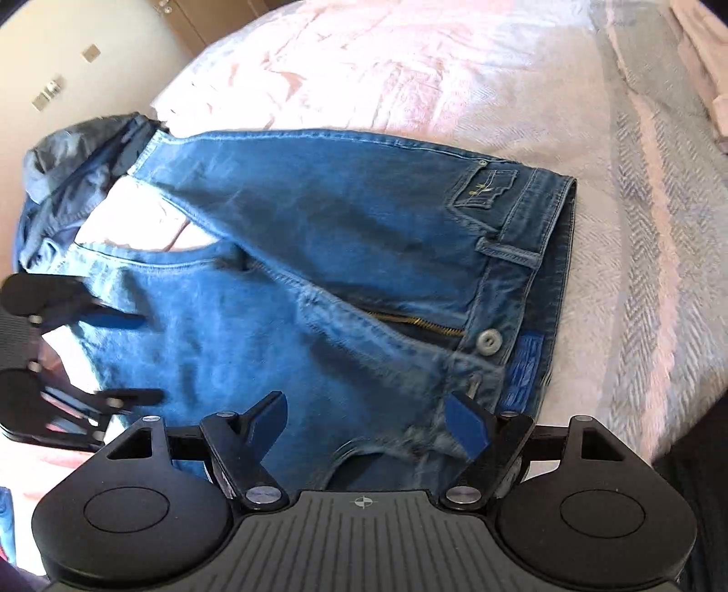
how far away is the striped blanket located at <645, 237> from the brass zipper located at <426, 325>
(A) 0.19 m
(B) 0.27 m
B
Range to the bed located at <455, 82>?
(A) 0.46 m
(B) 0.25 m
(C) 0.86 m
A
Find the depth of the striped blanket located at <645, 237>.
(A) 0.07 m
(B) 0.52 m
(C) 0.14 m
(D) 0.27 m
D
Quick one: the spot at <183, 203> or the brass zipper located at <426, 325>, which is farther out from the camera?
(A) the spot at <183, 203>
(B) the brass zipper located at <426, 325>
A
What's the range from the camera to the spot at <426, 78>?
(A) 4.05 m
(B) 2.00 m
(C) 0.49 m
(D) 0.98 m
C
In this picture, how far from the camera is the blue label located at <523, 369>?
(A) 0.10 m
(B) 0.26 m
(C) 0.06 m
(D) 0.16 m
B
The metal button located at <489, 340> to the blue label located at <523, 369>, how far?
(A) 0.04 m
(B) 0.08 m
A
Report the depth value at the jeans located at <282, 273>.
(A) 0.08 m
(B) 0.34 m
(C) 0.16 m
B
